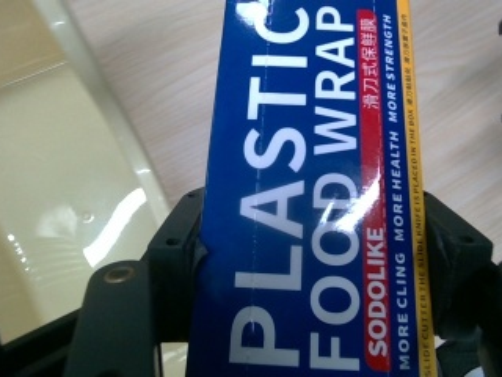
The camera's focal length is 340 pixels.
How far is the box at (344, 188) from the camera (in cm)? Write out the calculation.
Physical size ≈ 5.4 cm
Endpoints: (206, 188), (421, 188)
Apparent size = 421 - 206 = 215 px
Depth = focal length * physical size / apparent size = 340 * 5.4 / 215 = 8.5 cm
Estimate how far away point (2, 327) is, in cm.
24.6
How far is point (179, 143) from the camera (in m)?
0.332
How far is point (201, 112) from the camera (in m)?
0.338
